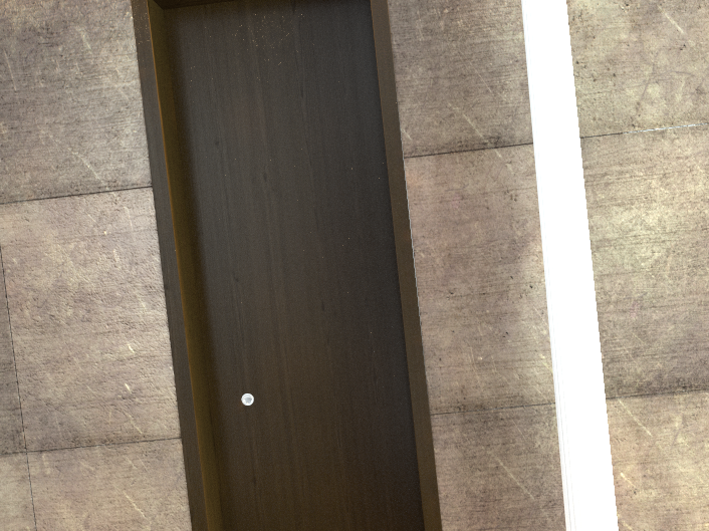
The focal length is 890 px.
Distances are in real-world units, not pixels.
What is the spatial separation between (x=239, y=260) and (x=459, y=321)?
0.97 meters

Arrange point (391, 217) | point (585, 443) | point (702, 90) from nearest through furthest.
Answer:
point (585, 443) < point (702, 90) < point (391, 217)

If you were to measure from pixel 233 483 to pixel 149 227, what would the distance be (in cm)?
114

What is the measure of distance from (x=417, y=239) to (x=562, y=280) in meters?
0.61

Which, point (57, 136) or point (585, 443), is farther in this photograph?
point (57, 136)

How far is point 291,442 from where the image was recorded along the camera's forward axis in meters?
3.73

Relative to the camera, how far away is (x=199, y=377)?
3.65m

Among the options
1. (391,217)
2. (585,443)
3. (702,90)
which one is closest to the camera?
(585,443)

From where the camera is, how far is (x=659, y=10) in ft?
11.1

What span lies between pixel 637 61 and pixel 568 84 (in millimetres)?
433

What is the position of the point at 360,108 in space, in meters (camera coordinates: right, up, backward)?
(0.02, 0.64, -3.70)

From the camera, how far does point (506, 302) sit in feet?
11.3

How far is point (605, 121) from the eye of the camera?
3405 mm

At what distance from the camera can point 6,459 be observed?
11.7 ft

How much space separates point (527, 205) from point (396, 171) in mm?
520

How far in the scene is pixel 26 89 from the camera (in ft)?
11.6

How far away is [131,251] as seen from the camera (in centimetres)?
353

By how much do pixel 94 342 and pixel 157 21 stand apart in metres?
1.31

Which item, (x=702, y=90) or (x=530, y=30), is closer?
(x=530, y=30)

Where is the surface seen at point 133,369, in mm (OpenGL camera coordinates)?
(-883, -417, -3533)

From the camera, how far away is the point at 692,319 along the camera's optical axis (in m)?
3.39

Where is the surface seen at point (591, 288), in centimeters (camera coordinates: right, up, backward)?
(84, -8, -315)

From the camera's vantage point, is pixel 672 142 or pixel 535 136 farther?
pixel 672 142
